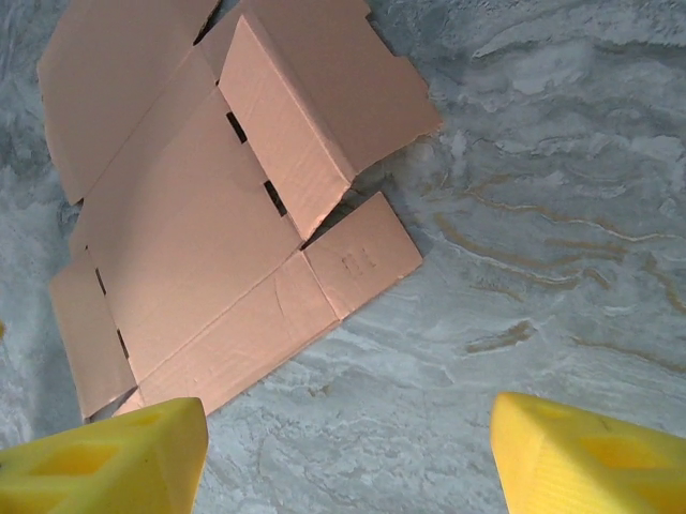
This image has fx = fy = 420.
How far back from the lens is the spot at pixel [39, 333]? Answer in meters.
0.339
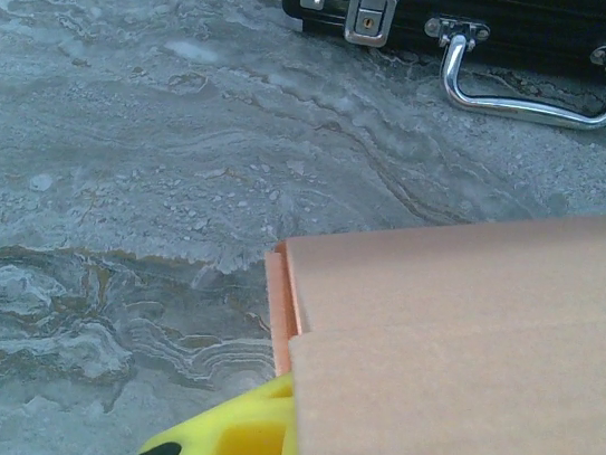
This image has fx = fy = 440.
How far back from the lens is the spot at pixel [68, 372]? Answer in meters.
0.175
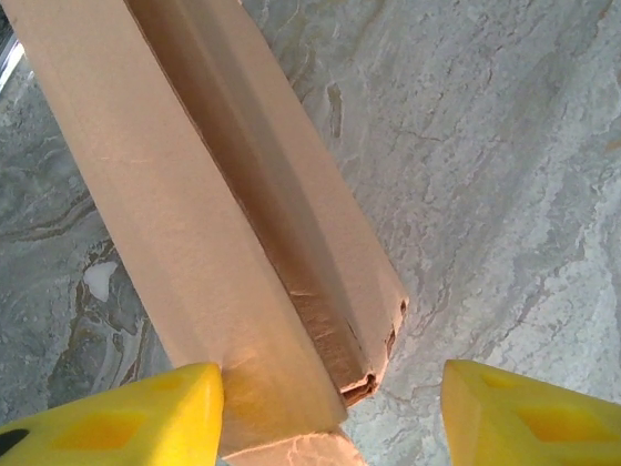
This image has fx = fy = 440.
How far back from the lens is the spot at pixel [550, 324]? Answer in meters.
0.174
